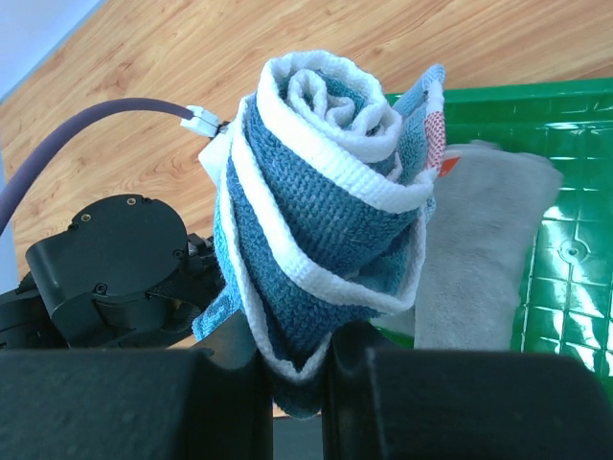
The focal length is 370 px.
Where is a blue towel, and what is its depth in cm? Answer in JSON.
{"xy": [324, 206], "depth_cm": 7.7}
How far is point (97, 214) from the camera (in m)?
0.17
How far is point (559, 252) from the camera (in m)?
0.31
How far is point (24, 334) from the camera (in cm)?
19.8
